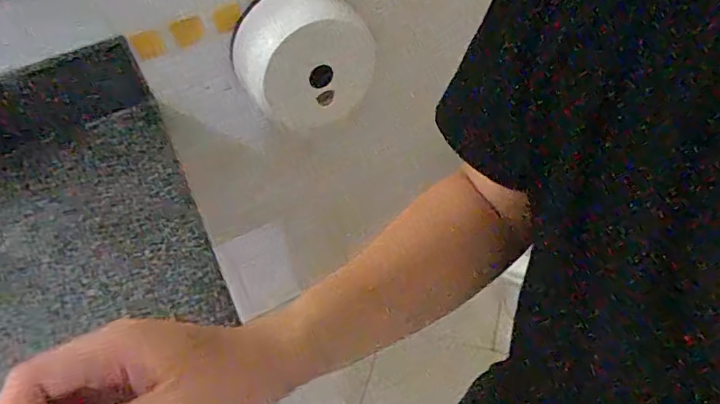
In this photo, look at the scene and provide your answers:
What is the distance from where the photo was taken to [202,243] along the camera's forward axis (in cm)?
75.0

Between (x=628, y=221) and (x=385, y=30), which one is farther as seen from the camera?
(x=385, y=30)

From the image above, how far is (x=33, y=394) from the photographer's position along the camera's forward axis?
233 millimetres

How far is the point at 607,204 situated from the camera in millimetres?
359

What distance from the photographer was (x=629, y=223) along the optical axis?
0.35 meters

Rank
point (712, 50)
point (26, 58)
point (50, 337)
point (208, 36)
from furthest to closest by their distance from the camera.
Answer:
point (208, 36) → point (26, 58) → point (50, 337) → point (712, 50)

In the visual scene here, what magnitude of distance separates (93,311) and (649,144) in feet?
2.13

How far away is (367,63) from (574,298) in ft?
2.45

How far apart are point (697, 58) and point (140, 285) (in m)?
0.65

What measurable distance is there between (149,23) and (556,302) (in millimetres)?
812

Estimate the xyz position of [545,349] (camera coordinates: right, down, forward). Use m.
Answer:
(0.128, 0.101, 0.376)

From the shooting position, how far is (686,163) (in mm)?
332

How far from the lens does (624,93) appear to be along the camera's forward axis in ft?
1.10

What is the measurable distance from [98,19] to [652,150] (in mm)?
810

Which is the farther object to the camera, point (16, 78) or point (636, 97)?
point (16, 78)

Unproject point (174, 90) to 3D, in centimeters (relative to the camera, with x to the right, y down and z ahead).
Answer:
(-33.8, -20.5, 98.0)

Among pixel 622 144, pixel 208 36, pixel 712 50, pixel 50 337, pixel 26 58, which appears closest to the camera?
pixel 712 50

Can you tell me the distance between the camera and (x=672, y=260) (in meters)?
0.34

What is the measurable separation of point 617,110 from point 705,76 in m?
0.05

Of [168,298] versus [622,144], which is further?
[168,298]

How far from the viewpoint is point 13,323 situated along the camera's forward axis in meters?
0.69

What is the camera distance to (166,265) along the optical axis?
723mm

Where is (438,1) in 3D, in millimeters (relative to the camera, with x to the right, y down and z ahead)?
(154, -392, 1022)
